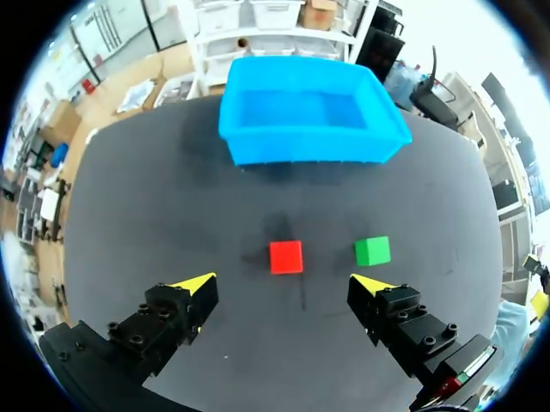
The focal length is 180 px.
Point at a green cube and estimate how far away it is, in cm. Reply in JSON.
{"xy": [371, 251], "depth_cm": 17.6}
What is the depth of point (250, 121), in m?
0.244
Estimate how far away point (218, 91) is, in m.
1.165
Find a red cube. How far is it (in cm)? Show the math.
Location: (285, 253)
Opposite edges: (271, 258), (301, 256)
Apparent size = √((301 − 271)² + (258 − 256)²) = 30 px
Real size ≈ 2.9 cm
Distance from the camera = focal length × real size / apparent size = 180 × 2.9 / 30 = 17.4 cm
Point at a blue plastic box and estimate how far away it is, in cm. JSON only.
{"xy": [293, 107], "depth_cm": 25.5}
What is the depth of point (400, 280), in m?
0.196
